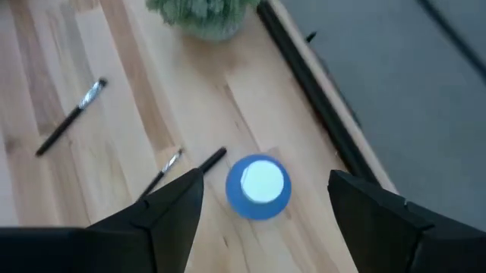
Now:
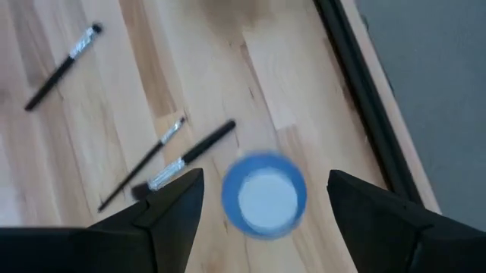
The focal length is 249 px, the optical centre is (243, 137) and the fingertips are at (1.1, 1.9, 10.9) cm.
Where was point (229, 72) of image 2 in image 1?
[217, 109]
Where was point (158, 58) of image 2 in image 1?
[156, 103]
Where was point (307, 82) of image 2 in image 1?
[282, 112]
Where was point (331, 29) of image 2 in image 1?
[296, 70]
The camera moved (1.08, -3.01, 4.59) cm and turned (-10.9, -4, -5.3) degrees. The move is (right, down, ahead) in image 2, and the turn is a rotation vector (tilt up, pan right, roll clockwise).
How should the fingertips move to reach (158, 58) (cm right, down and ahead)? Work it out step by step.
Same point in image 1: (156, 103)
Lens distortion: small
Without the rotation = (156, 103) rotated by (10.9, 4, 5.3) degrees = (177, 47)
Parallax in x = 177 - 158 = 19 px
Pixels from centre = 177 - 243 = -66 px
Depth = (focal length * move right - pixels from centre * move ahead) / parallax = (249 * 1.08 - (-66) * 4.59) / 19 = (268.92 - (-302.94)) / 19 = 571.86 / 19 = 30.1 cm
Right of the camera ≈ -10.4 cm
Down from the camera ≈ -9.7 cm
From the fingertips = (right, down, depth) - fingertips = (-10.4, -9.7, 30.1) - (1.1, 1.9, 10.9) = (-11.5, -11.6, 19.2) cm
Would closing now pinch that exact spot? no
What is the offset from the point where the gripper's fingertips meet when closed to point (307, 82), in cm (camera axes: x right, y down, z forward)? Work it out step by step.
Same point in image 1: (282, 112)
Lens distortion: small
Without the rotation = (282, 112) rotated by (10.9, 4, 5.3) degrees = (306, 67)
Parallax in y = 67 - 82 = -15 px
Pixels from centre = 67 - 137 = -70 px
Depth = (focal length * move down - pixels from centre * move ahead) / parallax = (249 * (-3.01) - (-70) * 4.59) / (-15) = (-749.49 - (-321.3)) / (-15) = -428.19 / (-15) = 28.5 cm
Right of the camera = (x - centre x) * depth / focal length = (307 - 243) * 28.5 / 249 = 7.3 cm
Down from the camera = (y - centre y) * depth / focal length = (82 - 137) * 28.5 / 249 = -6.3 cm
From the fingertips = (right, down, depth) - fingertips = (7.3, -6.3, 28.5) - (1.1, 1.9, 10.9) = (6.2, -8.2, 17.6) cm
Would closing now pinch that exact spot? no
